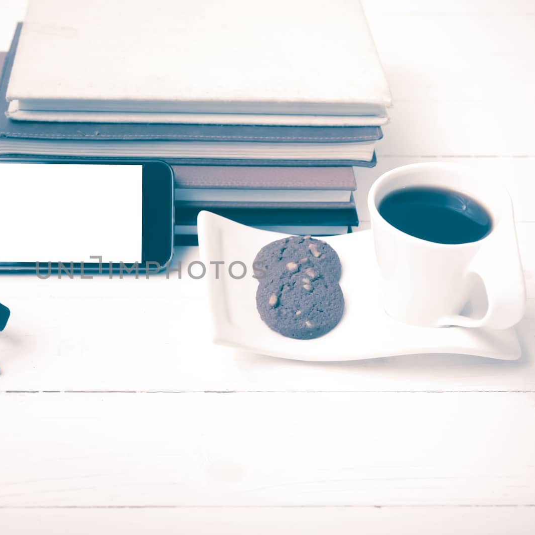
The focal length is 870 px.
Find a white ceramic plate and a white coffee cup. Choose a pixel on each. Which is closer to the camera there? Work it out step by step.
White ceramic plate: pixel (357, 305), depth ≈ 44.1 cm
White coffee cup: pixel (448, 265), depth ≈ 39.1 cm
Depths: 39.1 < 44.1
Answer: white coffee cup
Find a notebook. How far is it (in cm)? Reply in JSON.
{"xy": [177, 151], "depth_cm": 46.9}
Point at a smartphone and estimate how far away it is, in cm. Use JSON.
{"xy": [53, 215], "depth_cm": 46.5}
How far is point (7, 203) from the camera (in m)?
0.465
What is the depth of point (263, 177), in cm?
46.9
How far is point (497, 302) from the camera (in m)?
0.382
